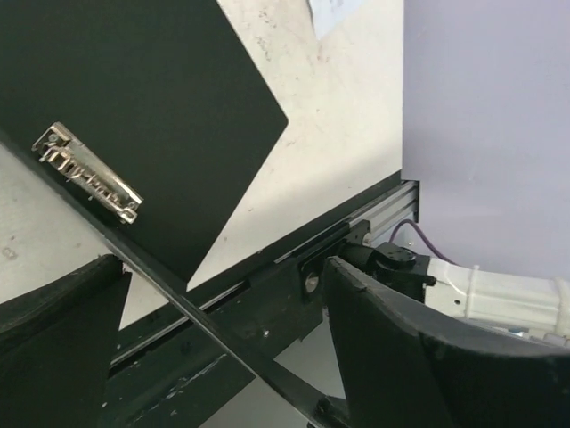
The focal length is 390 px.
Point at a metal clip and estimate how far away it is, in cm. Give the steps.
Pixel: (66, 153)
Edges: (42, 134), (135, 219)
Apparent size = √((135 - 42)² + (219 - 134)²) = 126 px
Actual size ≈ 10.3 cm
Depth = focal length · actual size / apparent size = 390 · 10.3 / 126 = 31.9 cm
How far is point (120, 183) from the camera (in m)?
0.334
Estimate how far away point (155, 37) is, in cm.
33.7
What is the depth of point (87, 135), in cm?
31.0
